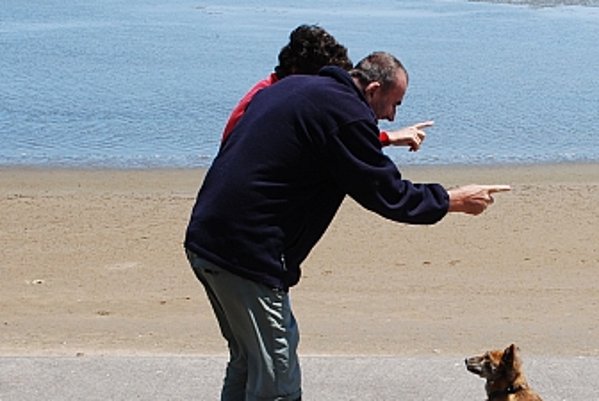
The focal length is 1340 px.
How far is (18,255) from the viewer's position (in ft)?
42.4

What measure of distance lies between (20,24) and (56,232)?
23.8 meters

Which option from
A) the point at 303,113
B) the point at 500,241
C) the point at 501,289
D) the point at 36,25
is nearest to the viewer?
the point at 303,113

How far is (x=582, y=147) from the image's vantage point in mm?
19659

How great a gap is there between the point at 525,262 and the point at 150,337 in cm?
435

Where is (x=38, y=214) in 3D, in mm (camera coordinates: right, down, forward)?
(-2858, 163, 14873)

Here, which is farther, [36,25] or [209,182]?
[36,25]

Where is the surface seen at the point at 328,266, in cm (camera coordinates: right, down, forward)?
(27, 61, 1235)

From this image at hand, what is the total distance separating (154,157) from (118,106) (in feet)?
15.6

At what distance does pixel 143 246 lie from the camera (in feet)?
43.4

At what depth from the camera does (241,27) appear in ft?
118

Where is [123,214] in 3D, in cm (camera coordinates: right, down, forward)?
(-192, 16, 1482)

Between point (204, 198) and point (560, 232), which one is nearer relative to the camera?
point (204, 198)

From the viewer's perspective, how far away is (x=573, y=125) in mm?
21444

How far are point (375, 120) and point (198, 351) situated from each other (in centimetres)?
441

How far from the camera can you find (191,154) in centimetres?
1918

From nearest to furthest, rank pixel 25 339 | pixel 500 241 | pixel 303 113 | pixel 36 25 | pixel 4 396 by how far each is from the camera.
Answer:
pixel 303 113 < pixel 4 396 < pixel 25 339 < pixel 500 241 < pixel 36 25

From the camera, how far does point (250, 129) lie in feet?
15.9

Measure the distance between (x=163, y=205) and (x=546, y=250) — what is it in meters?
4.56

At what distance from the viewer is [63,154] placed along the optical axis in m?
19.2

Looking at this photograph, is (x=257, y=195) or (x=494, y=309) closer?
(x=257, y=195)

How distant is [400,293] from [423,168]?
684cm

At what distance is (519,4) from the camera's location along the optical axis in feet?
147
